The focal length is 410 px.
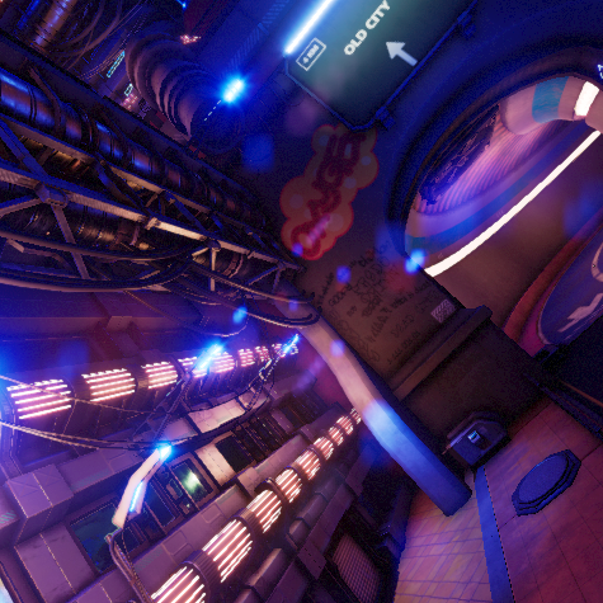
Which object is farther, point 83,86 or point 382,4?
point 382,4

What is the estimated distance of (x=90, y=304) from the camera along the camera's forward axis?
42.0ft

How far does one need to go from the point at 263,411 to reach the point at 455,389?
7.91 meters

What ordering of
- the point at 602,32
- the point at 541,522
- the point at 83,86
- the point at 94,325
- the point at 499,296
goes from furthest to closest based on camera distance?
the point at 499,296 → the point at 602,32 → the point at 94,325 → the point at 83,86 → the point at 541,522

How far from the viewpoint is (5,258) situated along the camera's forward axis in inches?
486

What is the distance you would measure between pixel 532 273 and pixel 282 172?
33.5 metres

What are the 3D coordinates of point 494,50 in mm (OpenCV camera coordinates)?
(8850, -11502, 17984)

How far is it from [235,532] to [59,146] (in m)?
9.31

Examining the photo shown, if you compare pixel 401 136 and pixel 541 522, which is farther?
pixel 401 136

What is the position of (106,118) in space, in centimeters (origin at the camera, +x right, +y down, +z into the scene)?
(-532, -502, 1119)

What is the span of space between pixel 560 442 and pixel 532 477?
1482 mm

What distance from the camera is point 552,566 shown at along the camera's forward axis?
763cm

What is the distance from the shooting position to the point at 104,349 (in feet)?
40.9

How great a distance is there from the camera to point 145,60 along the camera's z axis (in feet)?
63.3

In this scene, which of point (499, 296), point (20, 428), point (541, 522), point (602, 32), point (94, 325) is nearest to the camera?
point (20, 428)

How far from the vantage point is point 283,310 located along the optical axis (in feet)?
59.7

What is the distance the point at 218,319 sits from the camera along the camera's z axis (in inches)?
750

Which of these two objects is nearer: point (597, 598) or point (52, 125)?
point (597, 598)

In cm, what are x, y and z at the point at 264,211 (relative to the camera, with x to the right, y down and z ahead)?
(-182, -458, 2052)

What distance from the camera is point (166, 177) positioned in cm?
1241

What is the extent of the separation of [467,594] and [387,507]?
8.39 metres

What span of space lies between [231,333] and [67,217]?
18.2ft

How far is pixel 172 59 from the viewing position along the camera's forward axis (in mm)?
19524
